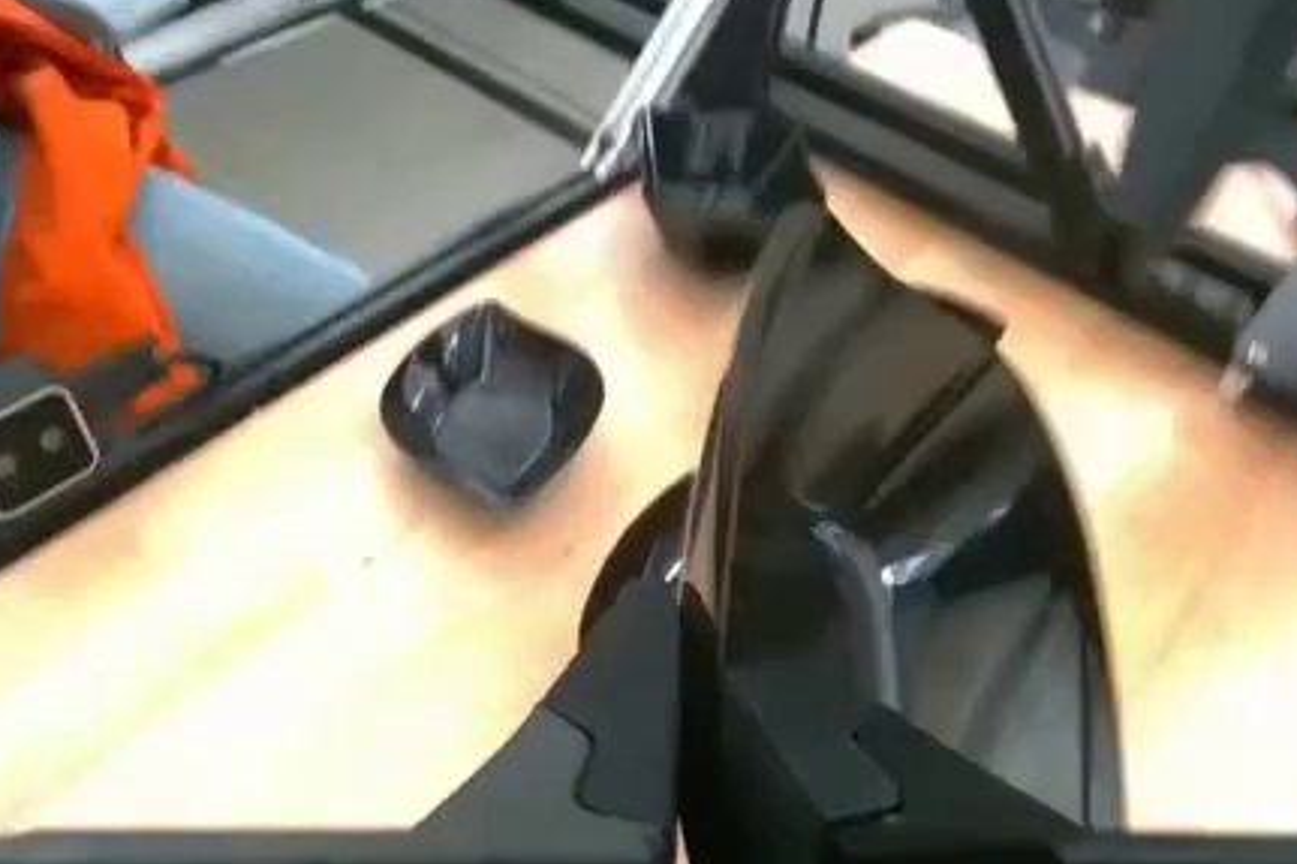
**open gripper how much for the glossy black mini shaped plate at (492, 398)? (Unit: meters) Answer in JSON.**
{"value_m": 0.079}

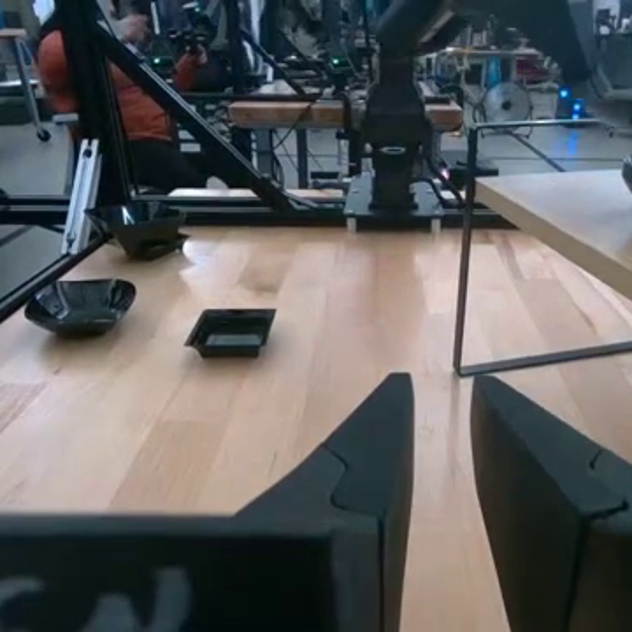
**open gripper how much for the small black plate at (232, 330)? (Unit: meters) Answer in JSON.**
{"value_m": 0.066}

